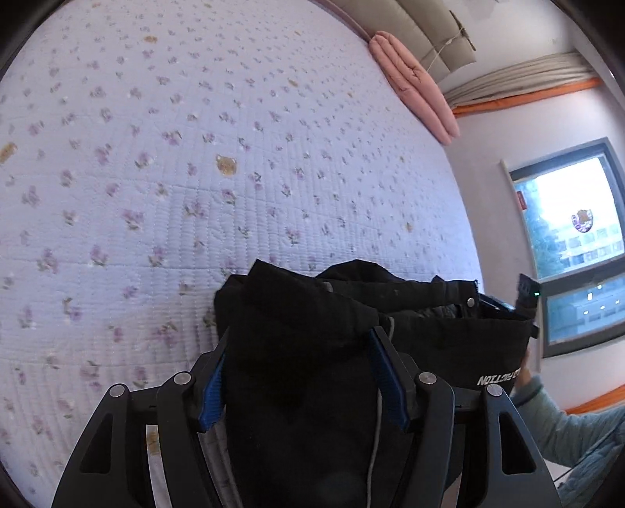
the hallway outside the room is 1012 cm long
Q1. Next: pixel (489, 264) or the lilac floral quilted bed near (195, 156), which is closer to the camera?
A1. The lilac floral quilted bed near (195, 156)

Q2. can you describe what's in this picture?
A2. a black gripper is holding some black fabric over a bed with a quilted floral cover, with a window and someone's arm off to the right.

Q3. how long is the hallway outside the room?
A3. the hallway is 1012 cm long.

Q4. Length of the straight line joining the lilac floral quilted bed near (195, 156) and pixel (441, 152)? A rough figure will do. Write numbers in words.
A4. One hundred thirty-two centimetres

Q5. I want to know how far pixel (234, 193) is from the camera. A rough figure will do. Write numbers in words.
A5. Twenty centimetres

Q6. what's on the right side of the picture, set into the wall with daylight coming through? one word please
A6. window

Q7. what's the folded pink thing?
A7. it looks like a folded pink blanket or some other soft bedding.

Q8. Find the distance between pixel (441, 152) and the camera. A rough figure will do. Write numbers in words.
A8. One hundred seven centimetres

